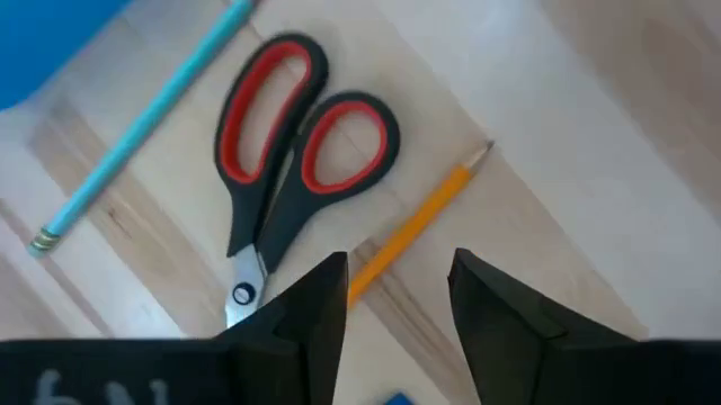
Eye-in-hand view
### How far left or right should I steer the arm to line up with the red-handled scissors located at (293, 146) (centimeters)?
left by 4.0

### how far forward along the tool axis is the orange pencil located at (417, 222) relative to the finger tips
Measure in centimeters.
4.4

### How much does the wrist need to advance for the fingertips to be even with the red-handled scissors located at (293, 146) (centimeters)?
5.9

### Which vertical way does the arm shift, in its camera's picture, to aim straight at the red-handled scissors located at (293, 146)?
up

### How far left or right of the fingertips is the orange pencil located at (417, 222) (centimeters)?
right by 1.2

